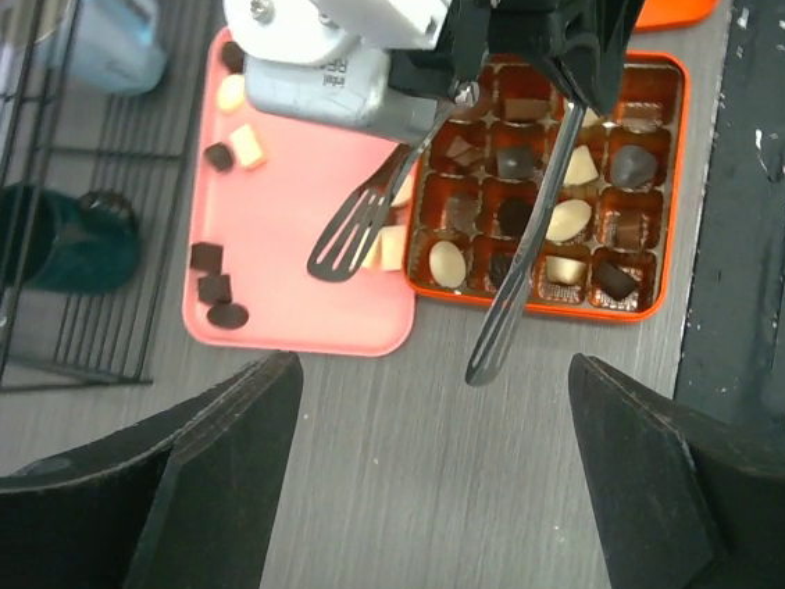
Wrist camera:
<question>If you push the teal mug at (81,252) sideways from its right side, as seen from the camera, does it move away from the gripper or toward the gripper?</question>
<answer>Away from the gripper</answer>
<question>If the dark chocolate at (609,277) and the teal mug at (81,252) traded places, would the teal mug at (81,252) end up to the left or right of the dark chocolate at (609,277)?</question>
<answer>Right</answer>
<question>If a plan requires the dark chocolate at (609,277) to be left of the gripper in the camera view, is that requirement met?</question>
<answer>No</answer>
